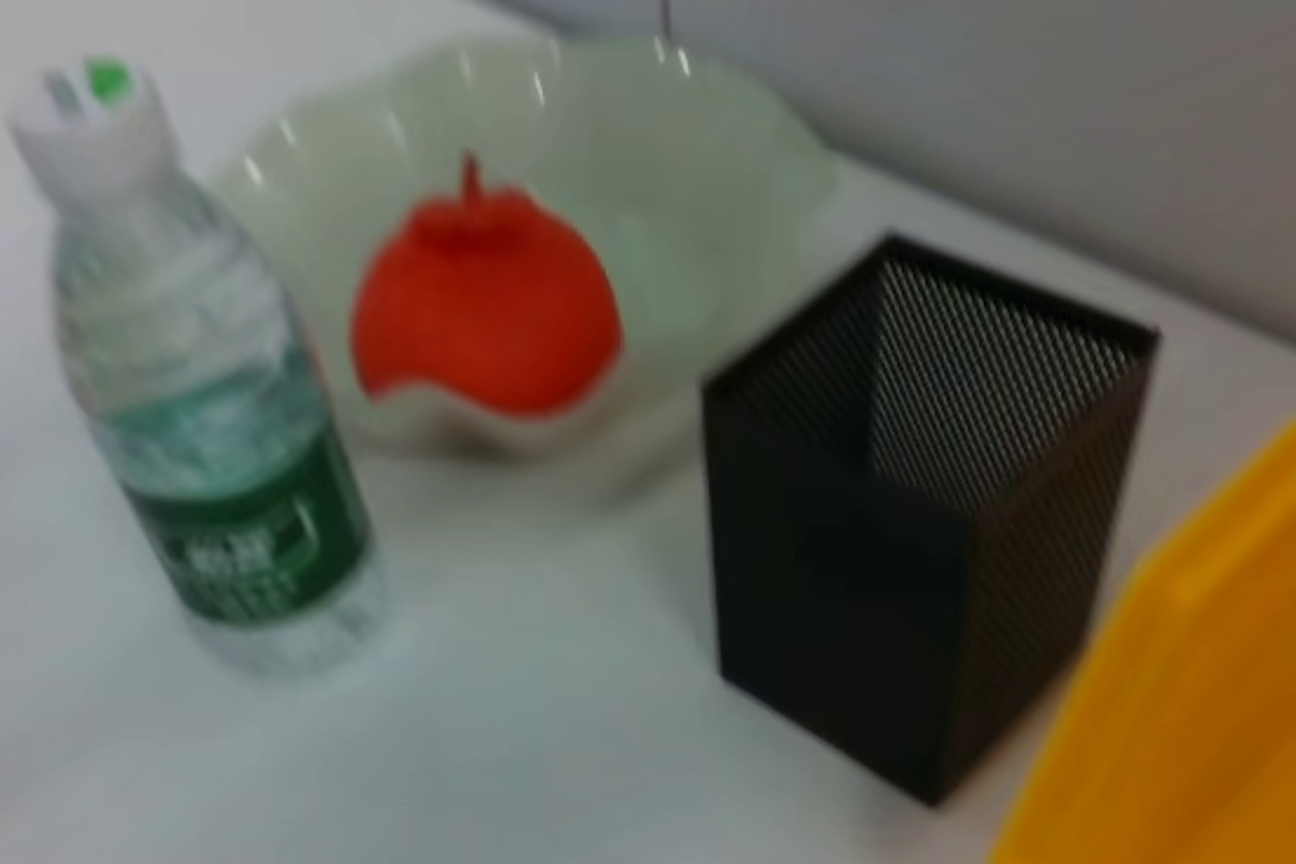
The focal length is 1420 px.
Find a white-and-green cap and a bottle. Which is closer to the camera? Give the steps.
White-and-green cap: at (92, 132), depth ≈ 30.1 cm
Bottle: at (177, 327), depth ≈ 33.2 cm
Depths: 30.1 < 33.2
Closer: white-and-green cap
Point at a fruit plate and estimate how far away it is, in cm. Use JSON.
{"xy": [677, 163], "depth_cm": 52.6}
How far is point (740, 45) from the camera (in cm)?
59.8
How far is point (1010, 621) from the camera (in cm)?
32.5
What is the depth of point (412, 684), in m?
0.412
